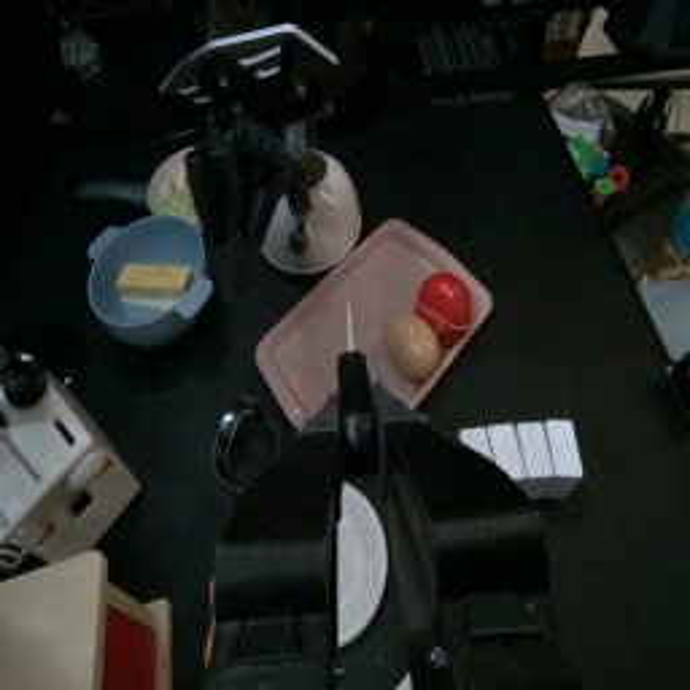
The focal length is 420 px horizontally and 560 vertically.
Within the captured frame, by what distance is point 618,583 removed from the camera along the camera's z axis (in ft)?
1.087

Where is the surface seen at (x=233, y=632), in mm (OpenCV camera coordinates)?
(-19, 35, 70)

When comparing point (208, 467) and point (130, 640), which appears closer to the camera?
point (130, 640)

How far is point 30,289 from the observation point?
50.0 cm

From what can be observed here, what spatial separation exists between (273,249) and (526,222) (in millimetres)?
308

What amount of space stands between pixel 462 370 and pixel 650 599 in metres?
0.203

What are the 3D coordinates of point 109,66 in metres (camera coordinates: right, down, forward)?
(-0.415, -0.371, 0.732)

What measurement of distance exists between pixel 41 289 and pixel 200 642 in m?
0.380

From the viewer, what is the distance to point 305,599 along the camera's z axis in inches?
2.77

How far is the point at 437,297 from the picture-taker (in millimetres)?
411

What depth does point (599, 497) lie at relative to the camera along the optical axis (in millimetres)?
362

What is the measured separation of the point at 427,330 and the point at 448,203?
199 mm

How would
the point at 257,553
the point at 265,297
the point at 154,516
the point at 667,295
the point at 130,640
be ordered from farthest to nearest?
1. the point at 667,295
2. the point at 265,297
3. the point at 154,516
4. the point at 130,640
5. the point at 257,553

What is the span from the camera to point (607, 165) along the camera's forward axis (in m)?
0.939

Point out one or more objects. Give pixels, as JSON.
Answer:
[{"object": "blade", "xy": [351, 340]}]

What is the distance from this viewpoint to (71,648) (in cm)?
22.0

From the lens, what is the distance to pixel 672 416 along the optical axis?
39.3 centimetres

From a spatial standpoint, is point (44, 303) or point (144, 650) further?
point (44, 303)
